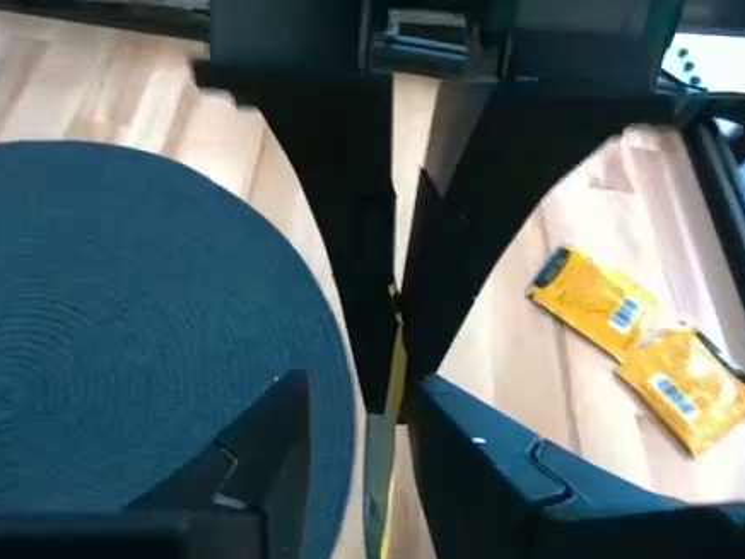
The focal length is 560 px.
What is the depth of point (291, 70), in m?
0.08
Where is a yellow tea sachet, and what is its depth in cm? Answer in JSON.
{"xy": [590, 296], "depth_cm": 36.7}
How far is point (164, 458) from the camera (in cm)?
28.6
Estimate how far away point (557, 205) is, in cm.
41.4
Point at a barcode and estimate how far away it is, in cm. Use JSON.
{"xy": [663, 383], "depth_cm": 33.8}
